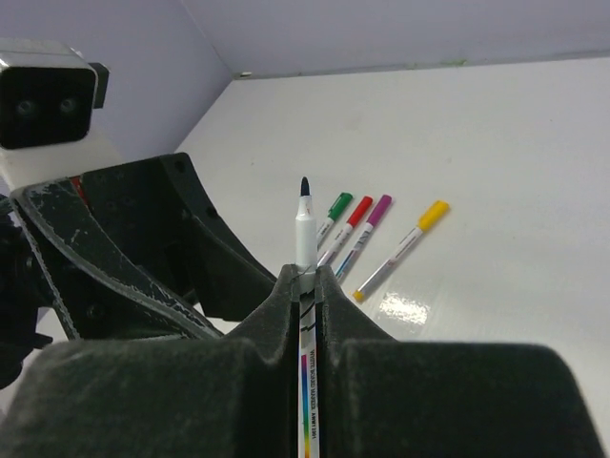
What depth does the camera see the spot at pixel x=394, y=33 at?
57.4 centimetres, roughly.
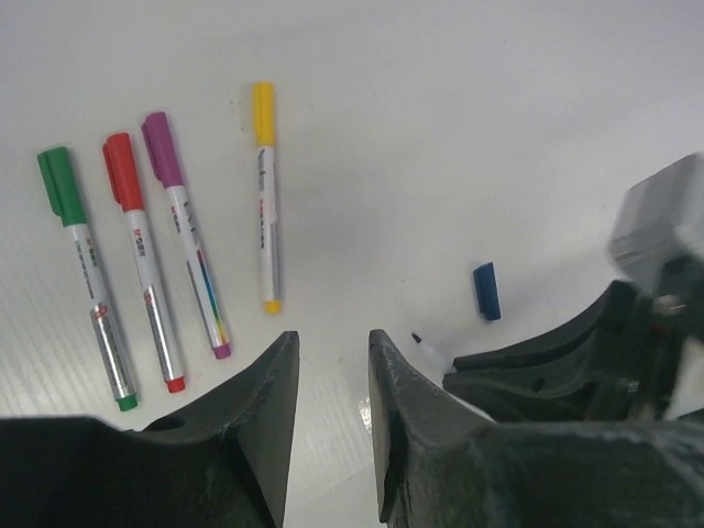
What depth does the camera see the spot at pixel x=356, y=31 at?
29.2 centimetres, roughly.
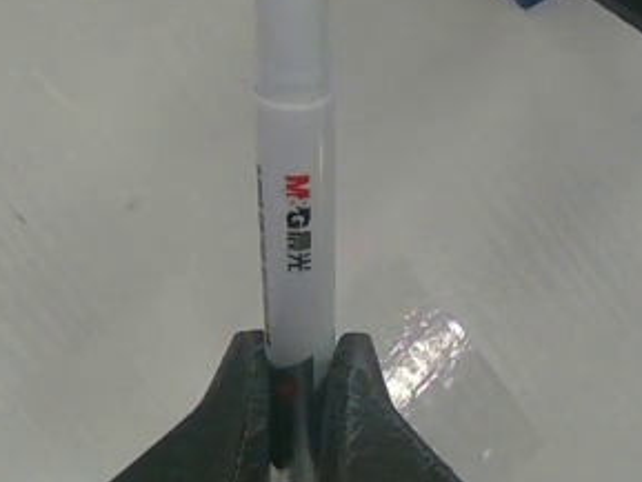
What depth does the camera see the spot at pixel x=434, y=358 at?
22.4 centimetres, roughly.
